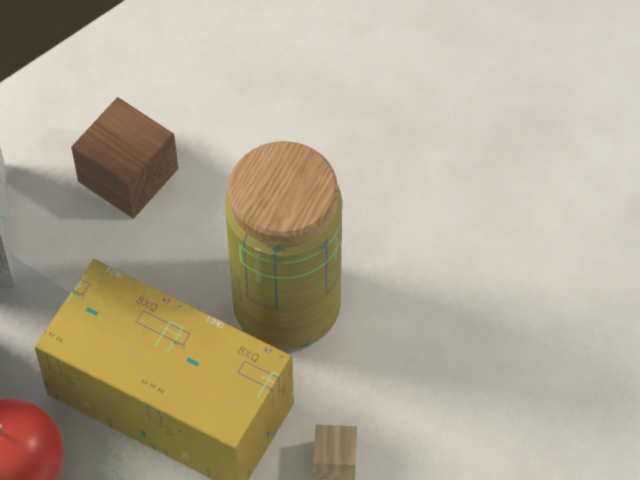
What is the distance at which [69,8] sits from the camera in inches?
83.24

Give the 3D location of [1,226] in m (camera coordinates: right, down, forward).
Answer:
(-0.192, -0.008, 1.333)

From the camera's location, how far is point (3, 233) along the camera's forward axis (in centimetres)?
134.2

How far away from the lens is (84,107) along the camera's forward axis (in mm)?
1444

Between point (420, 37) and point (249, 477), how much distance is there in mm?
334

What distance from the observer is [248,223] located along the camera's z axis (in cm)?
123.3

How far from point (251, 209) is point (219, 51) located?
0.833 ft

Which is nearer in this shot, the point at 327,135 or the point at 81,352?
the point at 81,352

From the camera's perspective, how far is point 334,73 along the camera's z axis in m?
1.456

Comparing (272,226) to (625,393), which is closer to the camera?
(272,226)

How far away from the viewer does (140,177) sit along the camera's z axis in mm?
1374

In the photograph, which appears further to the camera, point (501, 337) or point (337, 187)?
point (501, 337)

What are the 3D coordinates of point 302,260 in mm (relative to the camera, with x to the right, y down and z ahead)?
(-10, 12, 1254)

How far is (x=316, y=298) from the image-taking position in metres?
1.305

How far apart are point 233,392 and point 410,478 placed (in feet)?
0.421

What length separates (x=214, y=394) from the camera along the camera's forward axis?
4.162ft

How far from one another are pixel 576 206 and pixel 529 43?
0.415 ft
